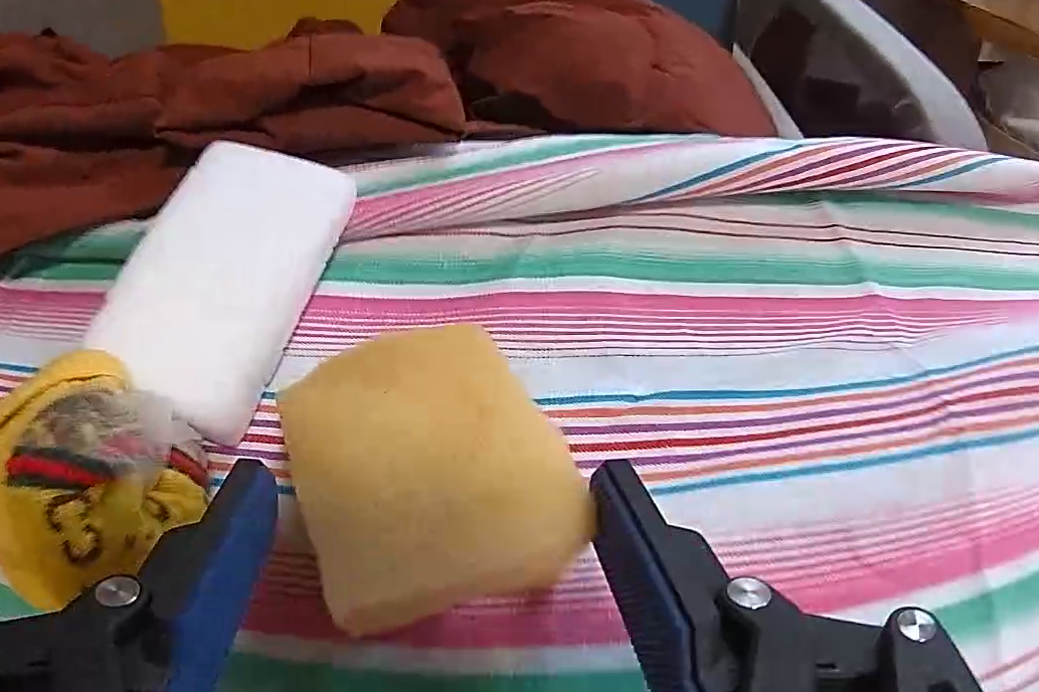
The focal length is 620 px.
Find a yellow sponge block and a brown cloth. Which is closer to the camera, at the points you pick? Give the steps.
Yellow sponge block: at (436, 488), depth ~ 10.1 cm
Brown cloth: at (44, 138), depth ~ 23.2 cm
Depths: 10.1 < 23.2
Closer: yellow sponge block
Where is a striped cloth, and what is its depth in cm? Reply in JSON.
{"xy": [956, 383], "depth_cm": 15.0}
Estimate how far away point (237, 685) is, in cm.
12.0
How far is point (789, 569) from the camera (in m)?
0.126
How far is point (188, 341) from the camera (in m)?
0.164
